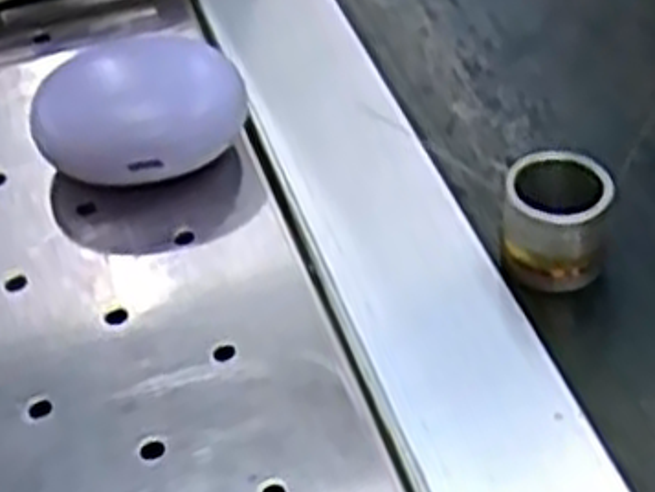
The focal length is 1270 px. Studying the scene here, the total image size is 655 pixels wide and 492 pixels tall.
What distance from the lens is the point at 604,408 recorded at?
0.877ft

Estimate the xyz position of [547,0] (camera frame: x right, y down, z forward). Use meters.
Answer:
(0.066, -0.073, 0.375)

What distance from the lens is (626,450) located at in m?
0.260

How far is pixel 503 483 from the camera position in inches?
9.87

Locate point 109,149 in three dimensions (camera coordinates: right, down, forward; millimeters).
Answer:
(-53, -24, 315)

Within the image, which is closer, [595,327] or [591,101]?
[595,327]

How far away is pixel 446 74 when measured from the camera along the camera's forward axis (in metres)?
0.353

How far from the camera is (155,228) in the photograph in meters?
0.319

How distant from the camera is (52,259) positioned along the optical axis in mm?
313

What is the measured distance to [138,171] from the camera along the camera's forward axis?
1.033 feet

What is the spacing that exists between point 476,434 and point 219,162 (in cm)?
10.6

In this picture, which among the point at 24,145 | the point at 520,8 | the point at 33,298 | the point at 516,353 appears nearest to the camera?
the point at 516,353

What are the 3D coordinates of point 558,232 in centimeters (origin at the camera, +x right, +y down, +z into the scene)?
(5.2, -0.3, 28.4)

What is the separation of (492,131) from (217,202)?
0.245ft

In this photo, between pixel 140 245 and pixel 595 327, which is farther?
pixel 140 245

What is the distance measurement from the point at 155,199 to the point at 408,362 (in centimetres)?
8.7

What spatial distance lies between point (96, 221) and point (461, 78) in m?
0.108

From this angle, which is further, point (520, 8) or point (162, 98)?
point (520, 8)

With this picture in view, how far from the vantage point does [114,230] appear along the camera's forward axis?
31.8 cm

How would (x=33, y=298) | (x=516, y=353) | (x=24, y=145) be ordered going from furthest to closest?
1. (x=24, y=145)
2. (x=33, y=298)
3. (x=516, y=353)

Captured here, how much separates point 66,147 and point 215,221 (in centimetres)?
4.0

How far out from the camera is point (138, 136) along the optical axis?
31.3 centimetres
